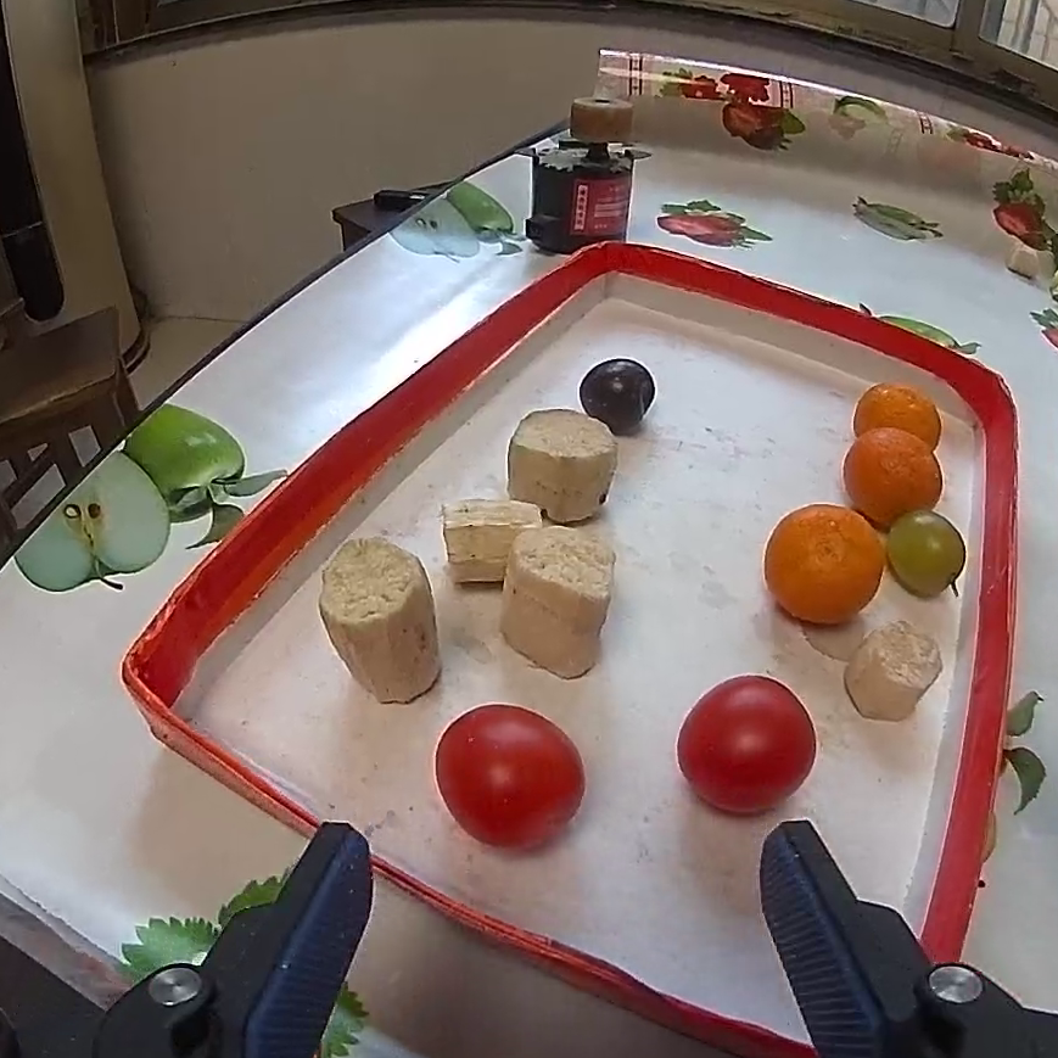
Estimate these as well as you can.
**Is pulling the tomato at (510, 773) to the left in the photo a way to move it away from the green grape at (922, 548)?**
yes

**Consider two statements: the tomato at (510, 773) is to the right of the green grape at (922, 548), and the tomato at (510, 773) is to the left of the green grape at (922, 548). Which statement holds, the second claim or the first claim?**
the second claim

